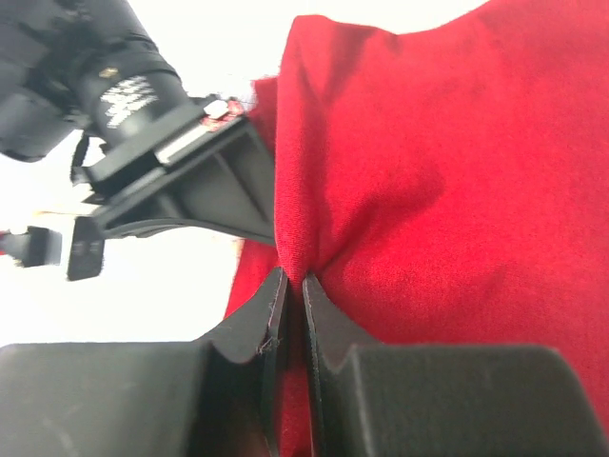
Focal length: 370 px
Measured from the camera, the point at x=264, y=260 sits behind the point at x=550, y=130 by 3.1 in.
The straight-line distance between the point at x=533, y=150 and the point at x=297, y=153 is 4.2 in.
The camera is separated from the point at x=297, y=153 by 6.5 in.
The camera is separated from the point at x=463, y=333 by 5.8 in.
